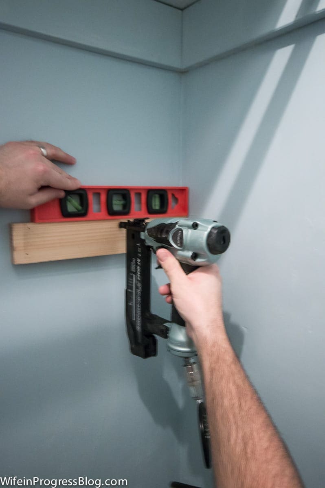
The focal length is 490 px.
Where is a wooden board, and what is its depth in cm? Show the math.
Pixel: (65, 240)
Edges: (11, 244), (125, 236)
Apparent span = sqrt((125 - 11)^2 + (244 - 236)^2) = 114 px
Actual span: about 15.6 cm
Distance = focal length * actual span / apparent span = 490 * 15.6 / 114 = 67.1 cm
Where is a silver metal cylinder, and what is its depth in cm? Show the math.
Pixel: (194, 380)
Edges: (189, 362), (198, 400)
Apparent span = sqrt((198 - 189)^2 + (400 - 362)^2) = 39 px
Actual span: about 5.2 cm
Distance = focal length * actual span / apparent span = 490 * 5.2 / 39 = 65.3 cm
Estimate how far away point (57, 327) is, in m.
0.69
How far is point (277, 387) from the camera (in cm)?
66.6
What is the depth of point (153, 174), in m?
0.77
